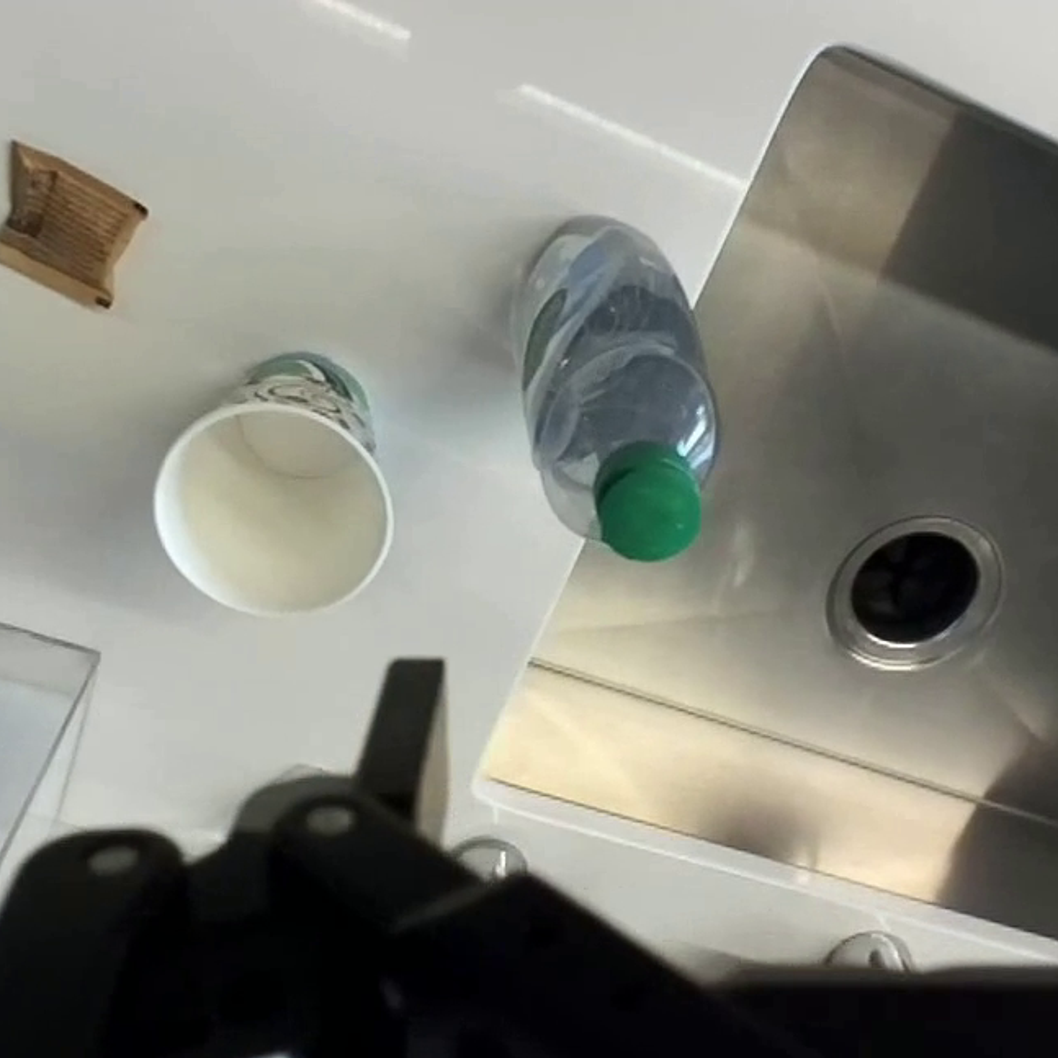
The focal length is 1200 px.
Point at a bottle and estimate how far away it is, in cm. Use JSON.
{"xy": [622, 422], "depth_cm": 36.1}
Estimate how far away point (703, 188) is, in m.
0.51
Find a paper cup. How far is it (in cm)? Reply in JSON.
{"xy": [273, 509], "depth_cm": 52.8}
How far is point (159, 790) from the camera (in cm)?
65.0
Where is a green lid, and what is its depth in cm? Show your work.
Location: (651, 512)
Edges: (641, 443), (654, 560)
Apparent span = sqrt((654 - 641)^2 + (560 - 443)^2) = 118 px
True span: about 3.4 cm
Distance from the camera = focal length * true span / apparent span = 1200 * 3.4 / 118 = 34.6 cm
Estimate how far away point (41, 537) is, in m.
0.57
